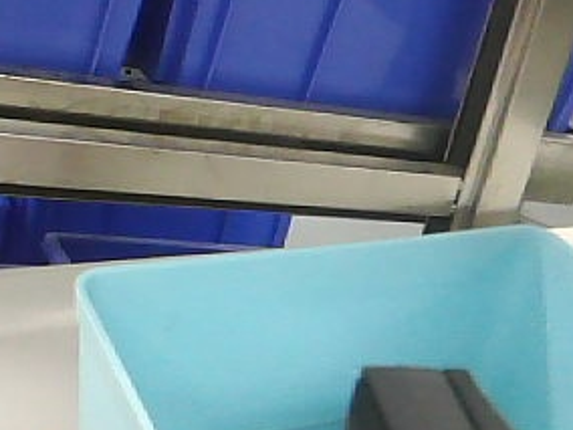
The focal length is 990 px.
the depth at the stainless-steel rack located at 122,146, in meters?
0.737 m
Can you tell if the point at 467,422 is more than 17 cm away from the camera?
no
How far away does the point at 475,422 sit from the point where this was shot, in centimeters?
10.4 cm
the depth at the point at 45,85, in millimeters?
707 mm
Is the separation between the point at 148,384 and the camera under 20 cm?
no
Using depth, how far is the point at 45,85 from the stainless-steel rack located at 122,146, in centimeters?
7.3 cm
